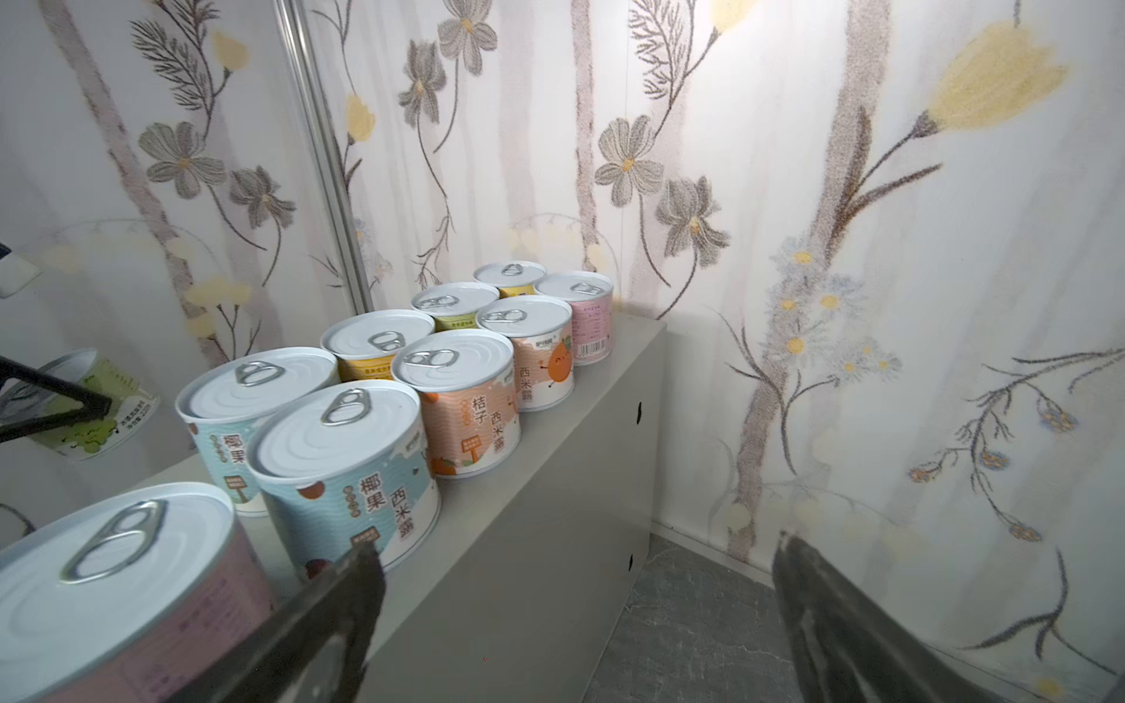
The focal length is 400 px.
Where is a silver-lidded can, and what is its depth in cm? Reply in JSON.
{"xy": [529, 318], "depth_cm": 30.7}
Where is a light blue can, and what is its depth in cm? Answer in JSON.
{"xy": [337, 455], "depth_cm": 17.6}
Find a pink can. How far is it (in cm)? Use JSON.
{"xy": [583, 289], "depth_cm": 36.3}
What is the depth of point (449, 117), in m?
0.611
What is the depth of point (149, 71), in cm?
55.5
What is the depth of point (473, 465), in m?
0.244
